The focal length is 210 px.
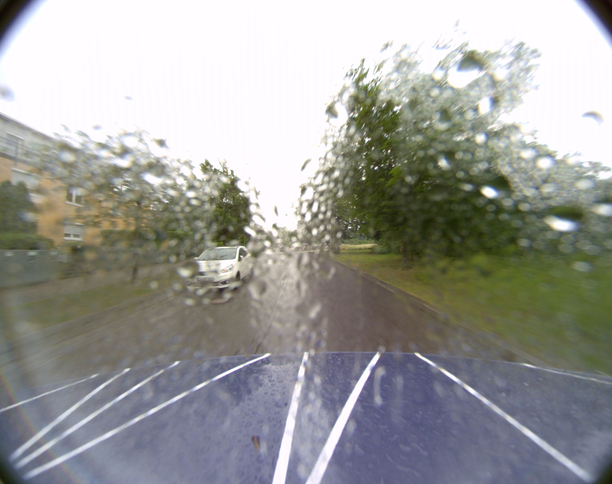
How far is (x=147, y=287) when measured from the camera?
730cm

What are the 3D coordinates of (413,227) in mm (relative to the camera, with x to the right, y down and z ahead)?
(4005, -651, 8134)

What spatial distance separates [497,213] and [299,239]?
1701 inches

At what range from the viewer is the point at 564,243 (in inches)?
327

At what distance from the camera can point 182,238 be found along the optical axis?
1861cm

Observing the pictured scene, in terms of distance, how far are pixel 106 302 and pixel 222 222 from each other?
309 inches

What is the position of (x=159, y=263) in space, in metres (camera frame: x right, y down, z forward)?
(-10.65, 1.39, 15.54)

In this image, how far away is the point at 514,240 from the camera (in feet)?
30.0

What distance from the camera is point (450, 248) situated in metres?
10.7

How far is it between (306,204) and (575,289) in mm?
18402

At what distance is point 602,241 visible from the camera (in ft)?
25.3

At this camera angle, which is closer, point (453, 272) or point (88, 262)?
point (453, 272)

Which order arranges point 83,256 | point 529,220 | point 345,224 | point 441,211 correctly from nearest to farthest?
point 441,211
point 529,220
point 83,256
point 345,224

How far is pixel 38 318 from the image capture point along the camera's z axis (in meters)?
4.48

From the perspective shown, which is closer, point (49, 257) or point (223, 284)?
point (223, 284)

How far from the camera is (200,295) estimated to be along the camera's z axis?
7050 mm

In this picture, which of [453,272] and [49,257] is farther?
[49,257]

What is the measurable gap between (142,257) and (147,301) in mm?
10223

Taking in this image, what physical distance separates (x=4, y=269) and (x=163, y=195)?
6411mm

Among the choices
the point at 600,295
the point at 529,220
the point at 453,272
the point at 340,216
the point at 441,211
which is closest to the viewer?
the point at 600,295

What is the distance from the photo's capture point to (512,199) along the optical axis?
595cm

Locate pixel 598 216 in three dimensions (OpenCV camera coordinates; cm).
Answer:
(1115, -105, 822)

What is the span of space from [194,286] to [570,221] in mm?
14041
